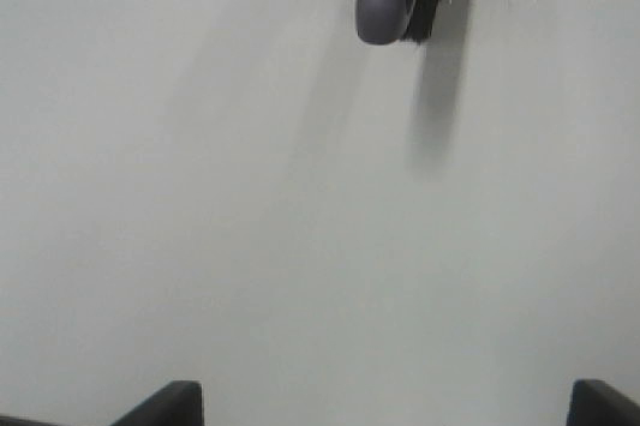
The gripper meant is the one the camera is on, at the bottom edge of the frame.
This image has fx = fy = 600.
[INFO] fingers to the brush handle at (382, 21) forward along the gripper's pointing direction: 8.9 inches
